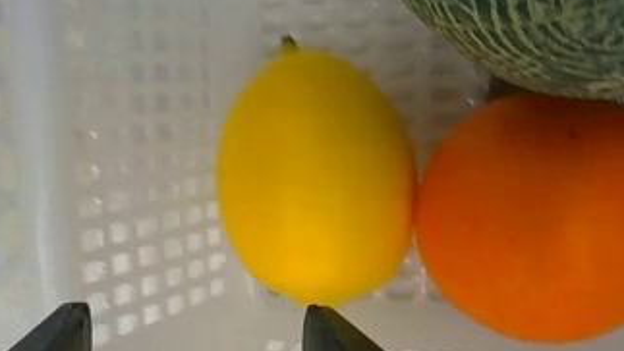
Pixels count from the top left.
Q: Should the camera swing right or left to bring the orange fruit at [553, 220] toward the centre of the view?
A: Right.
Q: If you were moving the orange fruit at [553, 220] instead, would you move it right or left, as the camera sees it, to put it dead centre?
A: Left.
